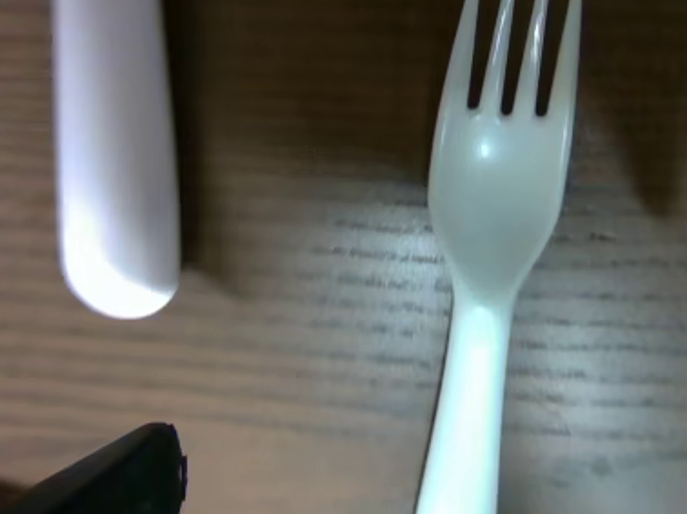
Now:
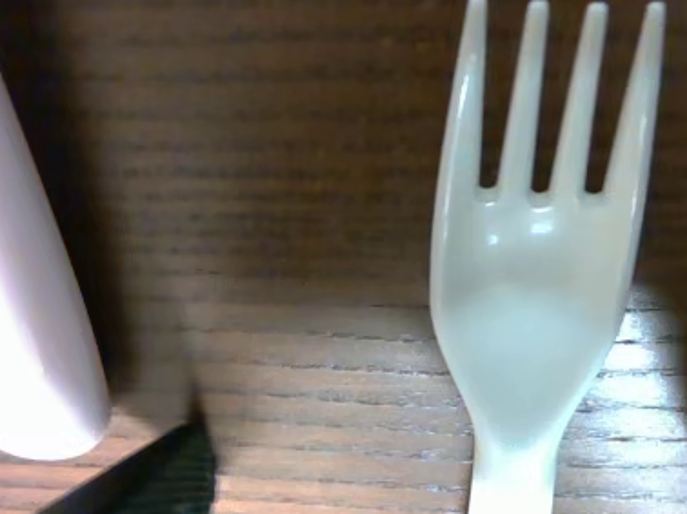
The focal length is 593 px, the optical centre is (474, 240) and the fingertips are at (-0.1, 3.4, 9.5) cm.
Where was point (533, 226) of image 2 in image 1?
[501, 137]
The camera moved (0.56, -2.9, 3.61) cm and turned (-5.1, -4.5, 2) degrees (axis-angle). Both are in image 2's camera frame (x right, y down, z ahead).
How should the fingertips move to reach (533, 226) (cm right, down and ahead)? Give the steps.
In image 1: (501, 137)
Lens distortion: small
Corrected for the turn = (501, 137) rotated by (5.1, 4.5, -2) degrees = (544, 79)
Parallax in y = 79 - 226 = -147 px
Pixels from centre = 79 - 240 = -161 px
Depth = (focal length × move down - pixels from centre × move ahead) / parallax = (593 × (-2.9) - (-161) × 3.61) / (-147) = (-1719.7 - (-581.21)) / (-147) = -1138.49 / (-147) = 7.7 cm
Right of the camera = (x - centre x) × depth / focal length = (533 - 474) × 7.7 / 593 = 0.8 cm
Down from the camera = (y - centre y) × depth / focal length = (226 - 240) × 7.7 / 593 = -0.2 cm
Offset = (right, down, depth) - fingertips = (0.8, -0.2, 7.7) - (-0.1, 3.4, 9.5) = (0.9, -3.6, -1.8) cm
Is that point where the fingertips would close? no
